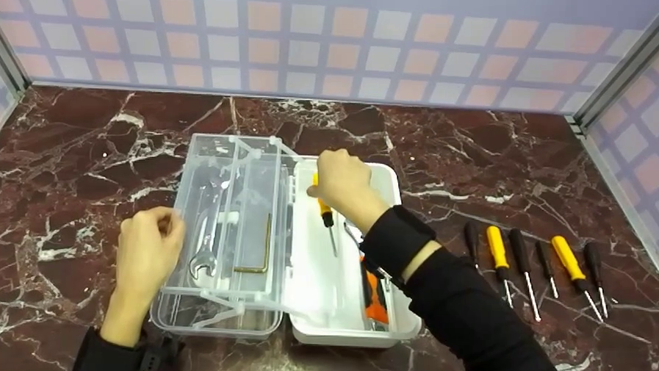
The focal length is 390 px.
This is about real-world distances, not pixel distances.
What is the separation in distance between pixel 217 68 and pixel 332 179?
0.456 meters

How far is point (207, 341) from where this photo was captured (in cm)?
47.7

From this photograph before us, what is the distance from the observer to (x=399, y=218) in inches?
16.06

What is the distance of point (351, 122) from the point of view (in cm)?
77.7

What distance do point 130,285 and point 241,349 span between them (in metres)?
0.185

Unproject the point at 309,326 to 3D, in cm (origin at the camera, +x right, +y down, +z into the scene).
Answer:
(-2.3, 16.2, 44.0)

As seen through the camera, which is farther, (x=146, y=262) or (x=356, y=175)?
(x=356, y=175)

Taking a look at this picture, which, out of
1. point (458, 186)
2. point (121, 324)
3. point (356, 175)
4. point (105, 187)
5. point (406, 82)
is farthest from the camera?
point (406, 82)

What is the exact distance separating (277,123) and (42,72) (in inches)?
19.74

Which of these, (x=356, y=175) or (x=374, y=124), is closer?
(x=356, y=175)

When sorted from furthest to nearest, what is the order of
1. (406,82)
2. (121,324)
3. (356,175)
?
1. (406,82)
2. (356,175)
3. (121,324)

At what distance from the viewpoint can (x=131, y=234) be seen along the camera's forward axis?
0.378 metres

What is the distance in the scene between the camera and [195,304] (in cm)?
51.0

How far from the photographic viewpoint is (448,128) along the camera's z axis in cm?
80.9

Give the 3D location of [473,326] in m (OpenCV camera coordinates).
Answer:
(0.127, 0.125, 0.355)

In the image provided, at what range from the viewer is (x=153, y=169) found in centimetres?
63.6

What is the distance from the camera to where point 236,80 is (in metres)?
0.793

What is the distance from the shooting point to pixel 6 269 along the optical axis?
490mm

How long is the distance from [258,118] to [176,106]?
0.162 metres

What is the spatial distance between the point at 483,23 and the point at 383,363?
60.9cm

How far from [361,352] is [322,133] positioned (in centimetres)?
40.5

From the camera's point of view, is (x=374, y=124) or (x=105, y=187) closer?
(x=105, y=187)

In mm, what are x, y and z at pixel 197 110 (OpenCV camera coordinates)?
(-260, -147, 737)
